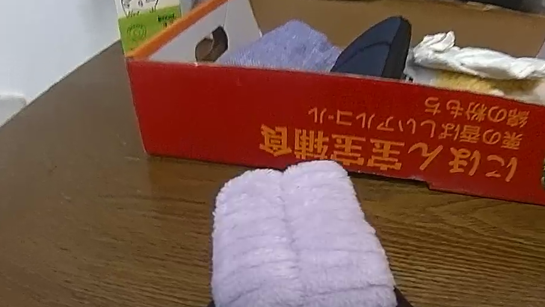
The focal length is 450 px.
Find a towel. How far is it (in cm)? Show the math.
Location: (302, 284)
Endpoints: (213, 301), (393, 280)
Apparent size = sqrt((393 - 213)^2 + (301 - 280)^2) = 181 px
True size: about 5.0 cm
Depth = focal length * true size / apparent size = 450 * 5.0 / 181 = 12.4 cm
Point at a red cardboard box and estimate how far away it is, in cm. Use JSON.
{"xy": [456, 140], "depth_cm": 23.9}
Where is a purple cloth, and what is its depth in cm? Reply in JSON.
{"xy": [299, 48], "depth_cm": 36.0}
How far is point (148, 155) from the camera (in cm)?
29.4
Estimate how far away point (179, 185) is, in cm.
26.7
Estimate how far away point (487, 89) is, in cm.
25.5
